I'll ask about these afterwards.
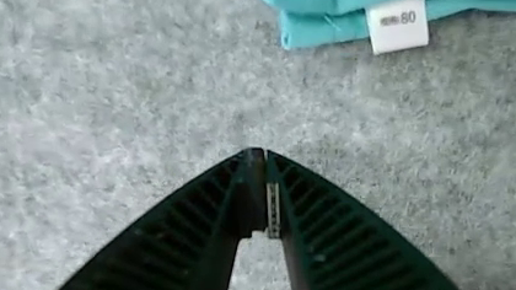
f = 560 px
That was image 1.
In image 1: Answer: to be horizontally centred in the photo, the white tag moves left.
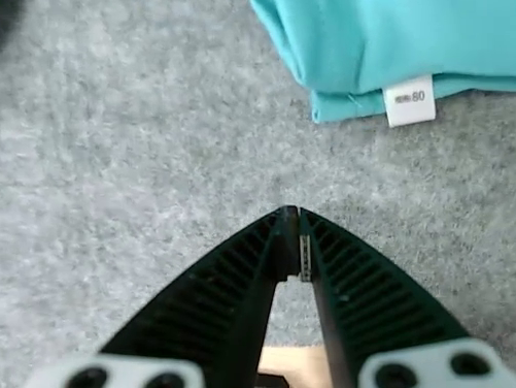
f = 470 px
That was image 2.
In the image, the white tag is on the right.
